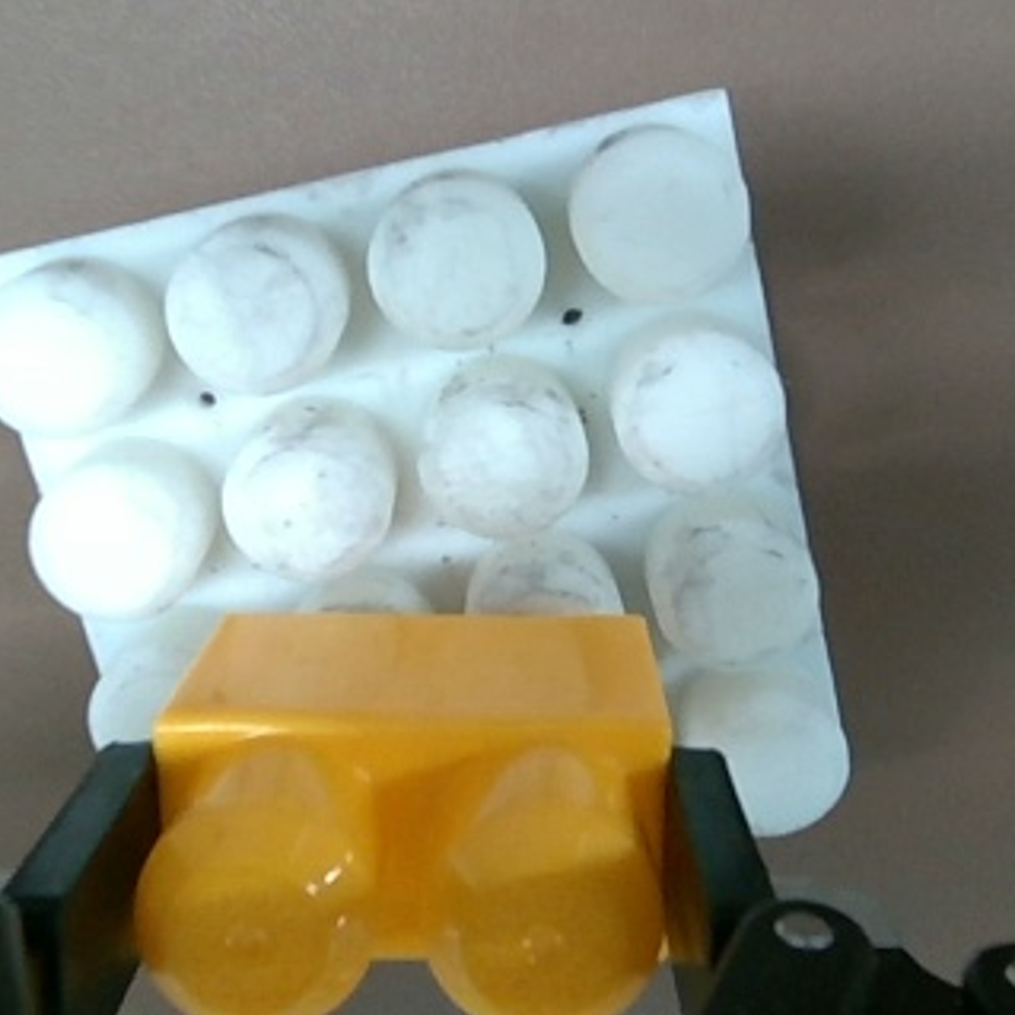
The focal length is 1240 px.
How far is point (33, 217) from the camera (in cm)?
21.1
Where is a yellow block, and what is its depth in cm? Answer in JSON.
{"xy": [399, 787], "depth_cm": 14.4}
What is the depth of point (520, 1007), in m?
0.130
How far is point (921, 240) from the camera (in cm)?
21.3
